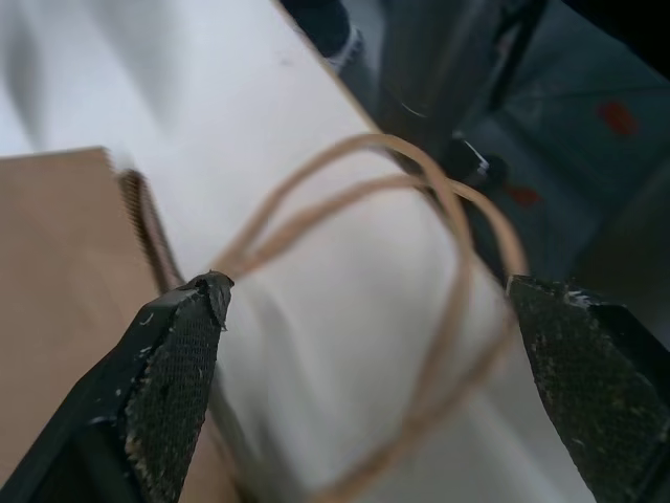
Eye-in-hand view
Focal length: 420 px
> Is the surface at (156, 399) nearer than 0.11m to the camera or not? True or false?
True.
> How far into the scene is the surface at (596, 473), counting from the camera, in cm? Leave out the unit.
7.0
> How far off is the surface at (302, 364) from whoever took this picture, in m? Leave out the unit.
0.123
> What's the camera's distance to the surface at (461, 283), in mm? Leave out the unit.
114
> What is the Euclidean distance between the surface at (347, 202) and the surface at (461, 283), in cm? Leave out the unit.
4.3
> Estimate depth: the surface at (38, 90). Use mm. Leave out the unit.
184
